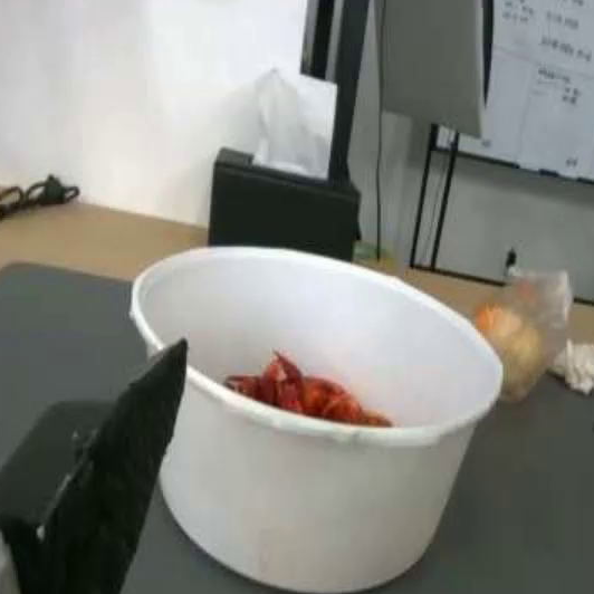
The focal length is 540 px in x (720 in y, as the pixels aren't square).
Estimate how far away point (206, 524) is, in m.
0.295
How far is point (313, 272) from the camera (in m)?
0.436
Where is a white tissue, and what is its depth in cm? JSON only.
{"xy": [296, 104], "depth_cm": 73.3}
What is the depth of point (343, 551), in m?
0.288
